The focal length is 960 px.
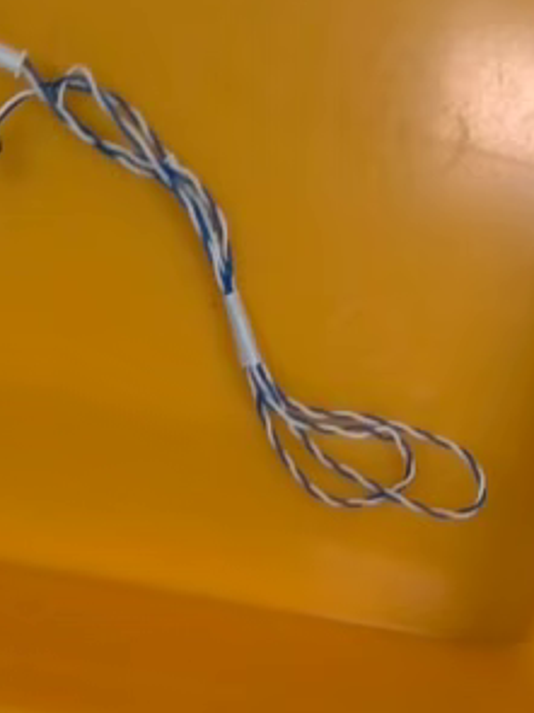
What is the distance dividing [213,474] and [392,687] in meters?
0.075

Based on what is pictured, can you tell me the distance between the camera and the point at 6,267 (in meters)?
0.239

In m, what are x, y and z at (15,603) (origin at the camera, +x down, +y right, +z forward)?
(0.064, -0.065, 0.236)

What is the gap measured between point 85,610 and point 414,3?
0.561ft

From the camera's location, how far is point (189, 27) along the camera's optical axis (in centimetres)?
23.6

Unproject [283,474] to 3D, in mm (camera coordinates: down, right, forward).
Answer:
(33, 4, 266)

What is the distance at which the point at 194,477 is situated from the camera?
0.855ft

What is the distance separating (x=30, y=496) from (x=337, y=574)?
91 mm

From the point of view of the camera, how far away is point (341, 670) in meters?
0.254

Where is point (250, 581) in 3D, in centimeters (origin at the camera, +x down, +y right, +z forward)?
(6.5, -0.5, 27.1)

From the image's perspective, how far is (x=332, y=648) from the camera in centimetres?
26.4

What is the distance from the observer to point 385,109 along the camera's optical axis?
0.821ft

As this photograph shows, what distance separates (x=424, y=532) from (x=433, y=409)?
0.037m

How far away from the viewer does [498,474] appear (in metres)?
0.279

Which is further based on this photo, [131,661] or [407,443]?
[407,443]

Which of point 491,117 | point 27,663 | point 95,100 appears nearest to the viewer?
point 27,663

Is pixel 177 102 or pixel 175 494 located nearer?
pixel 177 102

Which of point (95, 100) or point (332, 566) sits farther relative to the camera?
point (332, 566)

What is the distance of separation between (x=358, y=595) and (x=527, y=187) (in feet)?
0.395

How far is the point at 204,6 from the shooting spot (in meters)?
0.236

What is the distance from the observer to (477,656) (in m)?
0.285

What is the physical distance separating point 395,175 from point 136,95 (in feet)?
0.222

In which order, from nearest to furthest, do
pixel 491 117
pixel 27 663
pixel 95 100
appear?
1. pixel 27 663
2. pixel 95 100
3. pixel 491 117
